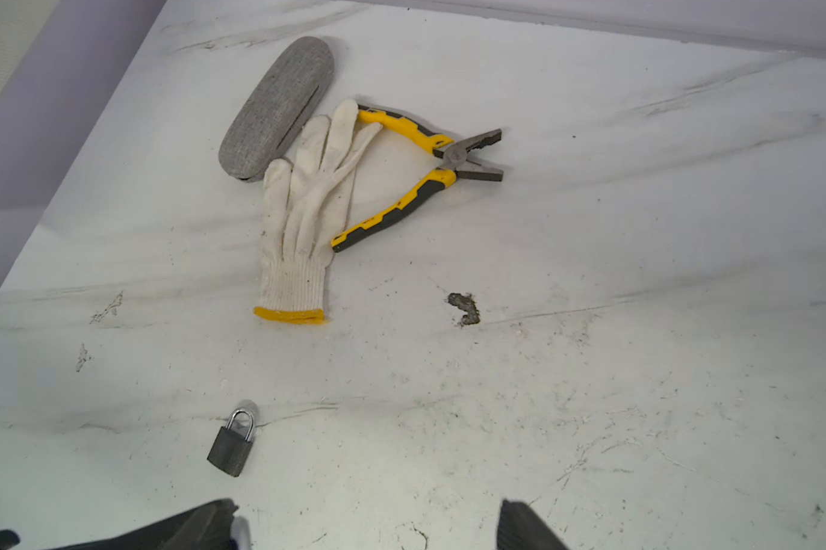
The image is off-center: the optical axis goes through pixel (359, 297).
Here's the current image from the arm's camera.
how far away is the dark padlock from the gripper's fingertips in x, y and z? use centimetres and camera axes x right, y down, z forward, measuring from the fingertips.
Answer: (-10.7, 7.5, 24.9)
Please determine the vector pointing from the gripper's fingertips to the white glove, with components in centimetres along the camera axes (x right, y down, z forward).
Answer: (-4.8, -14.2, 29.2)
